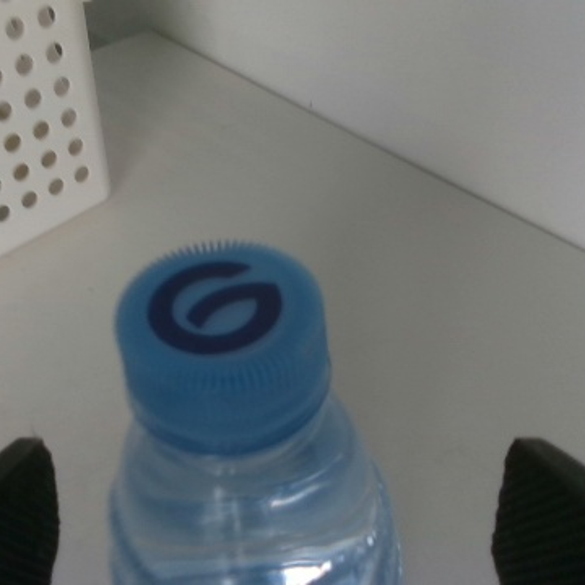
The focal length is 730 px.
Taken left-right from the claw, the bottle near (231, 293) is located 0.4in left.
